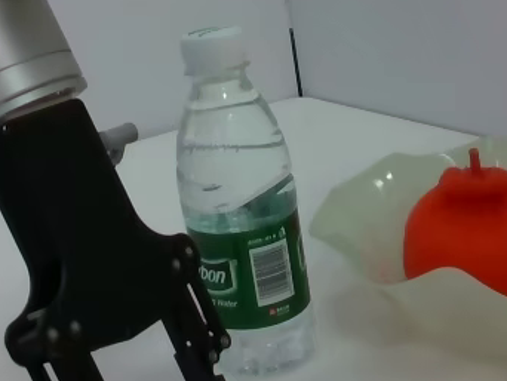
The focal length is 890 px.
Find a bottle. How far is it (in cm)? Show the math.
Position in the image: (236, 180)
Opposite edges: (207, 30), (271, 373)
Span in pixels = √((271 - 207)² + (373 - 30)²) = 349 px
True span ≈ 17.8 cm
Depth = focal length · true span / span in pixels = 890 · 17.8 / 349 = 45.4 cm
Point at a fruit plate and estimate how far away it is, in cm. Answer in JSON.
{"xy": [360, 217], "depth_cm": 54.1}
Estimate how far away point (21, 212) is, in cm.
31.6
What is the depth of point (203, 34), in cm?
43.1
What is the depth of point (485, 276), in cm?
47.2
